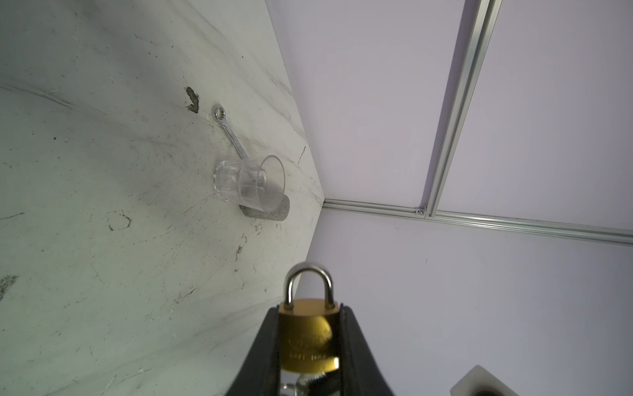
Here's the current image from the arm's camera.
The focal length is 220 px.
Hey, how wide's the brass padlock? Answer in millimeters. The brass padlock: about 22 mm.
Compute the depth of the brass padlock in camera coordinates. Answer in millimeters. Somewhere near 81 mm.
